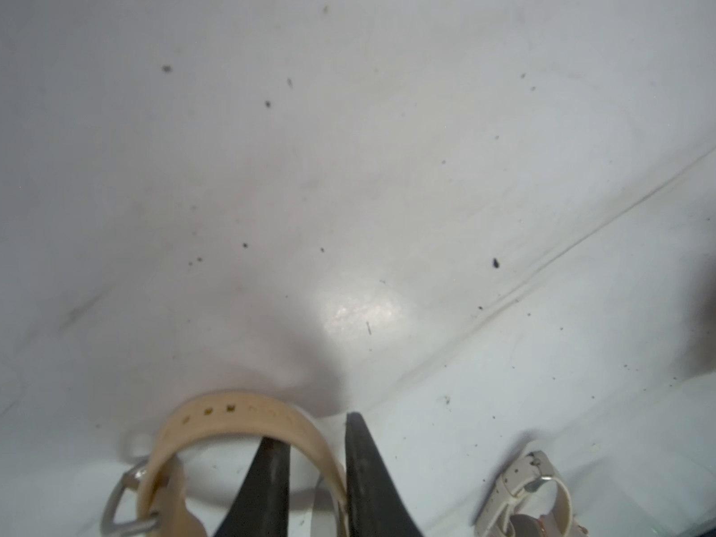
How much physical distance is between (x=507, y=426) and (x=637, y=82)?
124 millimetres

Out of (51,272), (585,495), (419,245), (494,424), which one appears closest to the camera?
(51,272)

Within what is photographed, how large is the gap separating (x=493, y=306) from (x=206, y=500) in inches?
4.49

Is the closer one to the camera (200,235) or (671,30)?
(200,235)

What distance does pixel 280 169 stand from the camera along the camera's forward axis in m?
0.07

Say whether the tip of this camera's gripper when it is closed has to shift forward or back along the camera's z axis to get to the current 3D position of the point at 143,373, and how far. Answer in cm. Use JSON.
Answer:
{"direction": "back", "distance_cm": 2.3}

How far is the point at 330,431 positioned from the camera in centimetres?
10.4

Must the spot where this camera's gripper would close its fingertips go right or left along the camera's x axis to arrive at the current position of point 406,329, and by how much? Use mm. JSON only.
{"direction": "right", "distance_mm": 25}

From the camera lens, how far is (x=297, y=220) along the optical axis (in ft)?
0.24

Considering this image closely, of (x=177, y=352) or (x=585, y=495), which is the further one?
(x=585, y=495)

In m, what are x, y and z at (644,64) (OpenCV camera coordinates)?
(0.078, -0.052, 0.090)

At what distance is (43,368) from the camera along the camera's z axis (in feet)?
0.21

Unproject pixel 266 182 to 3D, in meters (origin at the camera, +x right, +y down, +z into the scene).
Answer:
(-0.021, -0.018, 0.066)

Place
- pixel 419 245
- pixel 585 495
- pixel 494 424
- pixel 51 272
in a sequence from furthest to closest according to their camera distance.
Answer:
1. pixel 585 495
2. pixel 494 424
3. pixel 419 245
4. pixel 51 272

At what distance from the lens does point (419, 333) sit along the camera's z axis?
101 mm

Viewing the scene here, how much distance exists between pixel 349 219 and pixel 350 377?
1.94 inches

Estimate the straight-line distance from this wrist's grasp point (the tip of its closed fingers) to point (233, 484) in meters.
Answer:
0.04

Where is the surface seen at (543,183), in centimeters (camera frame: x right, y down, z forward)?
(5.3, -2.3, 9.4)

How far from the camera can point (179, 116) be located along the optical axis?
0.183 feet

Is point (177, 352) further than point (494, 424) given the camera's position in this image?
No

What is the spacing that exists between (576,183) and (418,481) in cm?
12.2

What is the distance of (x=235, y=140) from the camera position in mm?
61

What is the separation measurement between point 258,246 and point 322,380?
0.05 metres

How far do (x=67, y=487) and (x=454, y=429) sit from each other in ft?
0.43

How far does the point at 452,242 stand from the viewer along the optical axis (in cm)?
9.1

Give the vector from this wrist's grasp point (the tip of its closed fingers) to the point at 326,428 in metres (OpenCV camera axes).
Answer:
(-0.001, 0.002, 0.007)

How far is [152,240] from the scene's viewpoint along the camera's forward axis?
0.204 ft
